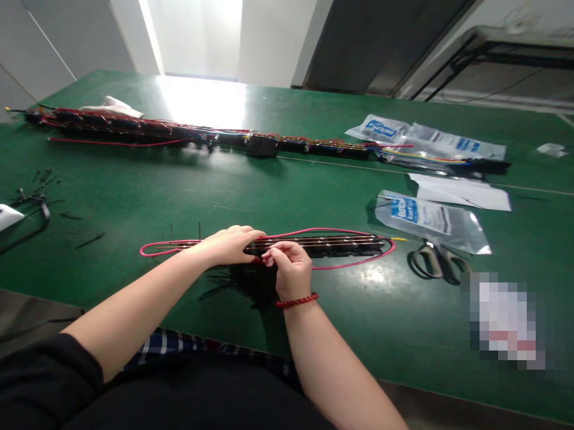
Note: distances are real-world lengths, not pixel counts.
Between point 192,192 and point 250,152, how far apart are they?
0.846 ft

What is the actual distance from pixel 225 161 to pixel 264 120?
0.33 meters

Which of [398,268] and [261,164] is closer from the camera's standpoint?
[398,268]

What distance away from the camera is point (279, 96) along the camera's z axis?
84.8cm

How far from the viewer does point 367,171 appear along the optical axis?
66.2 centimetres

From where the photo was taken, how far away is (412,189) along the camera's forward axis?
2.106 ft

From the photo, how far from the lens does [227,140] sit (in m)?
0.61

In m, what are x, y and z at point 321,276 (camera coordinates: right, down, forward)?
(0.061, 0.159, 0.411)

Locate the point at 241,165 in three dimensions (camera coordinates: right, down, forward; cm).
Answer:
(-13.7, -19.8, 55.7)

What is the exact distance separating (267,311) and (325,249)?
0.19 m

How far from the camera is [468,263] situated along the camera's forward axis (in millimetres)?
530

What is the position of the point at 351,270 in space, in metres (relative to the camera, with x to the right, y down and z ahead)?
(0.118, 0.146, 0.435)

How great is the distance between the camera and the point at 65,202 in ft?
1.12

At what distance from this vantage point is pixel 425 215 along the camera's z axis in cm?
54.1

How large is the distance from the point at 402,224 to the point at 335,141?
0.37m

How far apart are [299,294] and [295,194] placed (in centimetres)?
31.7

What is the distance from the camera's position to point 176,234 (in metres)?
0.38

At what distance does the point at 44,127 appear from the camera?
0.45m

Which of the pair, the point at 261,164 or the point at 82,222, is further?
the point at 261,164

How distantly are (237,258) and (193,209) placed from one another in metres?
0.22

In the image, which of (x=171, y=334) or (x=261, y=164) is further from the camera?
(x=261, y=164)
